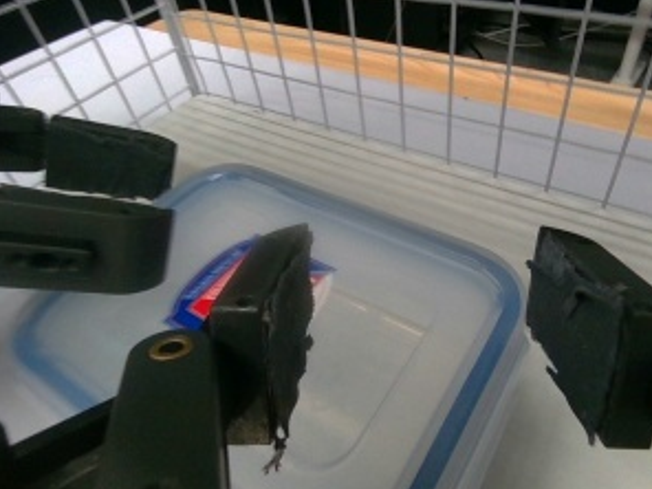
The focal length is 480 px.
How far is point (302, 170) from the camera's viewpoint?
25.5cm

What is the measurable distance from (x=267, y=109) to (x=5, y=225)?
21.1cm

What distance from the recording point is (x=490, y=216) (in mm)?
211

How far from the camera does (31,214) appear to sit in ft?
0.374

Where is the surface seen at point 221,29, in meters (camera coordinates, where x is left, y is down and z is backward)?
(0.092, -0.192, -0.437)

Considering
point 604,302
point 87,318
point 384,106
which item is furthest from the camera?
point 384,106

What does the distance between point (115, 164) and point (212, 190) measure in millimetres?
80

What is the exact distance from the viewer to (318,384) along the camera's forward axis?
6.58 inches

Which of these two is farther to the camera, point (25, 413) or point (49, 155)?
point (25, 413)

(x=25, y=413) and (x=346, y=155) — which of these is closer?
(x=25, y=413)

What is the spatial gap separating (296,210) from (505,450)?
140mm

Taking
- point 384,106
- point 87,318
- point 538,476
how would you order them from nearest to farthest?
point 538,476 < point 87,318 < point 384,106

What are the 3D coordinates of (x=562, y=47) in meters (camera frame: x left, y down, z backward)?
(-0.825, -0.688, -1.583)

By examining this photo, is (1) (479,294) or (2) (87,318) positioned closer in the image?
(1) (479,294)

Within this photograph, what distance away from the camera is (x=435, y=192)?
8.98 inches

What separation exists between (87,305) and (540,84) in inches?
12.08

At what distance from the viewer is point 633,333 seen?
58mm

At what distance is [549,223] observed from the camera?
202 millimetres

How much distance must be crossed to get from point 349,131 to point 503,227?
109 mm

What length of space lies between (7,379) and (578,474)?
215mm

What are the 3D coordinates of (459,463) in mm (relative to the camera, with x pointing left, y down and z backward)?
(-40, 66, -141)

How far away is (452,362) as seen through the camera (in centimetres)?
16.4

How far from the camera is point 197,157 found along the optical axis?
0.910ft
